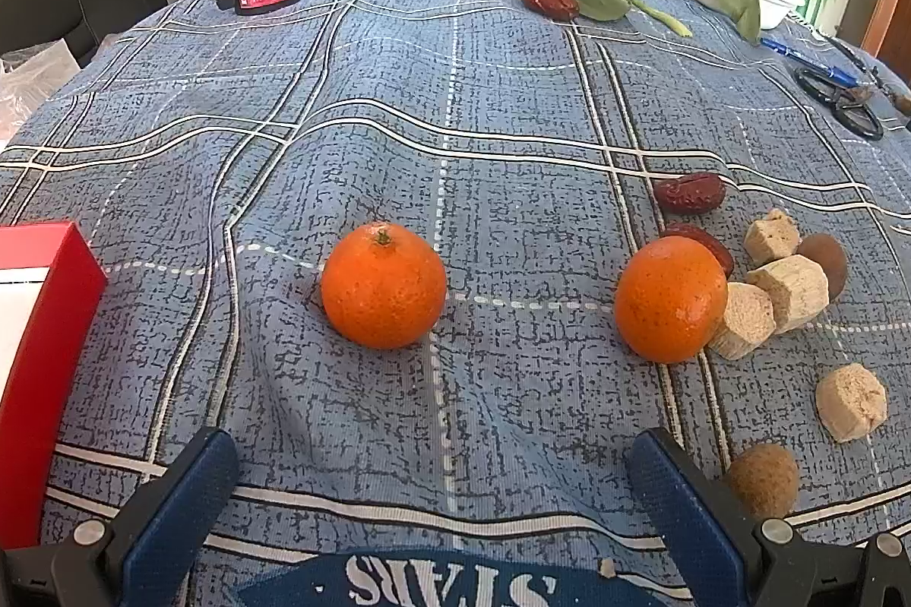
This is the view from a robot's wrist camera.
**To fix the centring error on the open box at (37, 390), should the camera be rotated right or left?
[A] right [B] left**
[B]

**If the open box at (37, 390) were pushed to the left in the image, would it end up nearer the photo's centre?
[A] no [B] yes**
[A]

